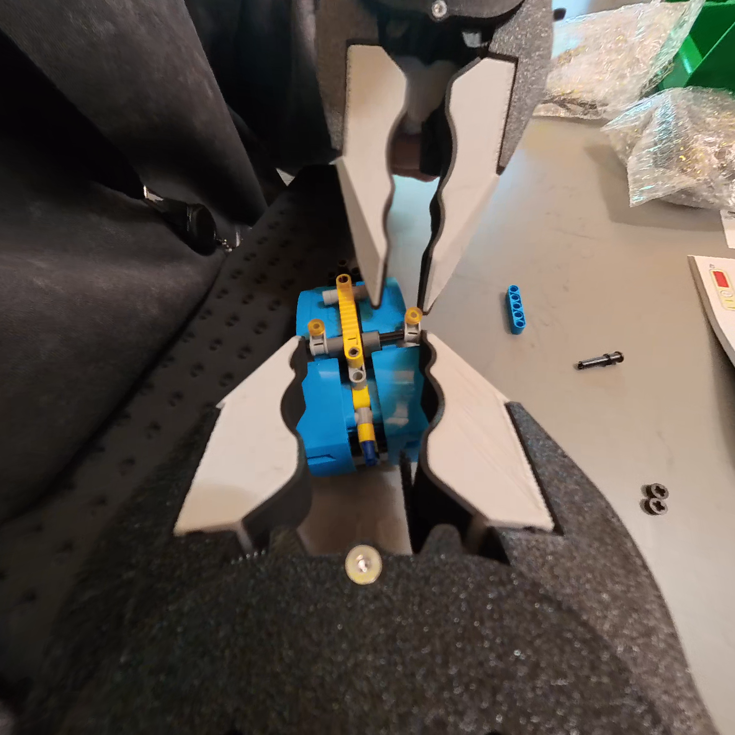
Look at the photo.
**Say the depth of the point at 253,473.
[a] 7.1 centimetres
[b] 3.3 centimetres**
a

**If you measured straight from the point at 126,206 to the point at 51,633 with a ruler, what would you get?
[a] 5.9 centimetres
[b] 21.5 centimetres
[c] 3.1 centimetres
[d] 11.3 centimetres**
b

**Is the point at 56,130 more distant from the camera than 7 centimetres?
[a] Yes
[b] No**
a

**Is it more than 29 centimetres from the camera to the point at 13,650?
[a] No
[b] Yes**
a

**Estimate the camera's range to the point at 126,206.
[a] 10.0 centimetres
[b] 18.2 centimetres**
b

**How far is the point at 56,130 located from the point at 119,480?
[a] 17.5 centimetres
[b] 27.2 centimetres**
a

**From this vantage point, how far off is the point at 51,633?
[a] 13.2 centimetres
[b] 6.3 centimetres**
a

